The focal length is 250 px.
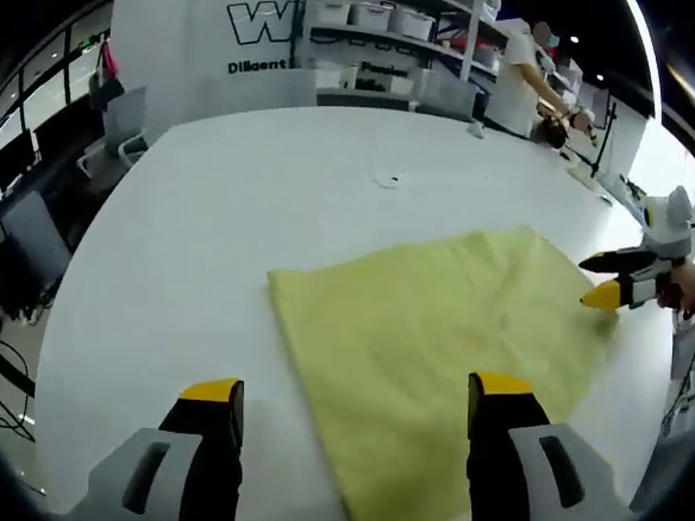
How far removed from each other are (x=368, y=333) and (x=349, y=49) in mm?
2710

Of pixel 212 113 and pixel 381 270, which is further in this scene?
pixel 212 113

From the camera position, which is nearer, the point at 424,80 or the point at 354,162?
the point at 354,162

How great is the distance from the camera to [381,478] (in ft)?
0.328

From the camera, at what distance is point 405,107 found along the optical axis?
6.125ft

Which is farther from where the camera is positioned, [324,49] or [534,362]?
[324,49]

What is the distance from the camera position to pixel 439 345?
166 mm

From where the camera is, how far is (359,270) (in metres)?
0.208

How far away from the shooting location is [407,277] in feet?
0.687

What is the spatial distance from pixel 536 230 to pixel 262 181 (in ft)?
1.379

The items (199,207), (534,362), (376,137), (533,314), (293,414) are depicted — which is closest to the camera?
(293,414)

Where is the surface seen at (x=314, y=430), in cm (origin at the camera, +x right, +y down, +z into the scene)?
(-1.9, 9.9, 12.2)

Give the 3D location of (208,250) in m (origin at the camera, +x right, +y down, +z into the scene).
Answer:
(-0.133, -0.010, 0.217)

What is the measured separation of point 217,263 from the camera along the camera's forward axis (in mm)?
207

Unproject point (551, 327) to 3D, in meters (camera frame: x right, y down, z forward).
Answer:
(0.203, 0.065, 0.183)

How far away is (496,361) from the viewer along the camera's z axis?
15.9cm

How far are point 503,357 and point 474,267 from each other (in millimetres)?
96

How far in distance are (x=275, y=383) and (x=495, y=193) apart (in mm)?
445

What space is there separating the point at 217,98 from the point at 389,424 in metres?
0.991

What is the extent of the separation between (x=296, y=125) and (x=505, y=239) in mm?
520

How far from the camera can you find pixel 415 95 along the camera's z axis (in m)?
1.861

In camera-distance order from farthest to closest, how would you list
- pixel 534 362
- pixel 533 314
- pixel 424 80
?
pixel 424 80, pixel 533 314, pixel 534 362

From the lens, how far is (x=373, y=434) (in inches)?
4.71
